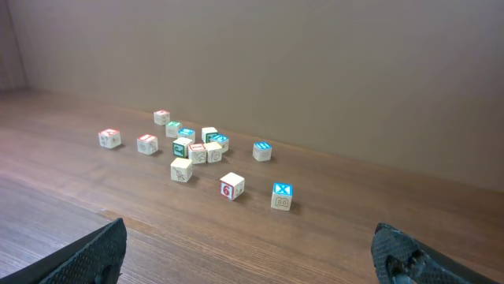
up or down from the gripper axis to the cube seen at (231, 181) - Down
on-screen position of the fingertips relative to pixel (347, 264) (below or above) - Above
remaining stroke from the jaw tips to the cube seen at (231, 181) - 0.28 m
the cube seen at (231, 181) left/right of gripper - Left
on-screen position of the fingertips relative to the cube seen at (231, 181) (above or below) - Below
